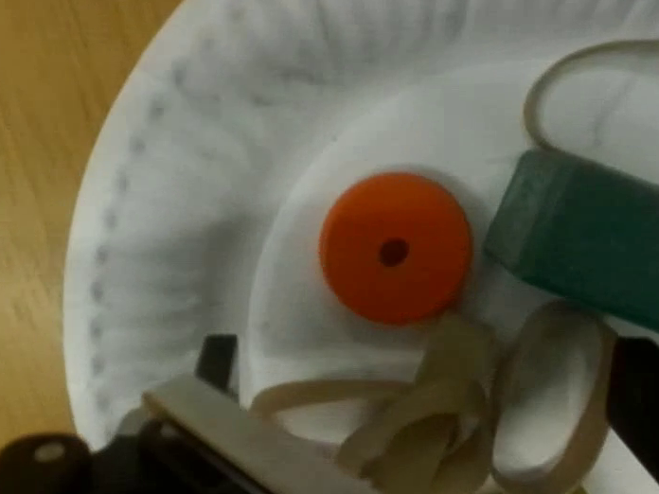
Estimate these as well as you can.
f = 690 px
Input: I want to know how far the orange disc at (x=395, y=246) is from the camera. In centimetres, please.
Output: 17.9 centimetres
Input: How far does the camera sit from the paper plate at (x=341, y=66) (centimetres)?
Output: 17.3 centimetres
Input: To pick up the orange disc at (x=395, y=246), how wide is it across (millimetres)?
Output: 38 millimetres
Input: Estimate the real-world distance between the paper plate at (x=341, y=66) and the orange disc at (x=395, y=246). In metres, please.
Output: 0.047 metres
